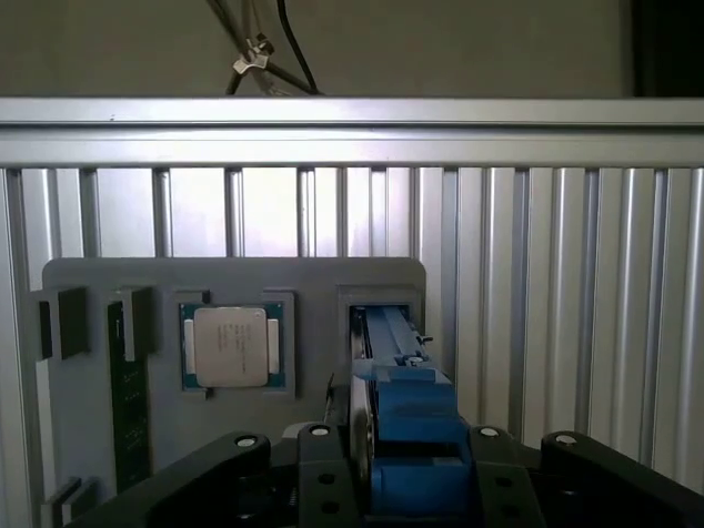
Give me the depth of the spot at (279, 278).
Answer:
approx. 9.1 inches
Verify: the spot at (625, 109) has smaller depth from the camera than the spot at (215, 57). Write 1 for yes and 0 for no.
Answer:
1
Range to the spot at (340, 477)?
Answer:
approx. 3.4 inches
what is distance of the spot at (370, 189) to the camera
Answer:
approx. 9.8 inches
